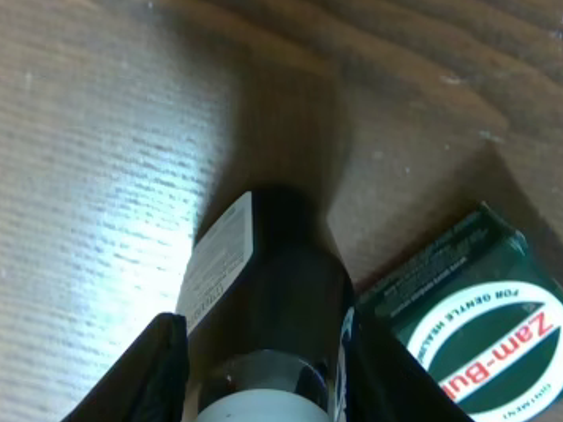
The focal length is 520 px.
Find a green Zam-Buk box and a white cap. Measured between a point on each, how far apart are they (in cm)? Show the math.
Green Zam-Buk box: at (481, 315), depth: about 15.6 cm
White cap: at (260, 416), depth: about 7.0 cm
Gap in the image plane: about 7.0 cm
Depth gap = 15.6 - 7.0 = 8.6 cm
Total distance = sqrt(gap in the image plane^2 + depth gap^2) = sqrt(7.0^2 + 8.6^2) = 11.1 cm
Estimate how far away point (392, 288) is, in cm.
17.3
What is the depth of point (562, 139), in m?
0.170
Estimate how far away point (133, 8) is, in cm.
15.6
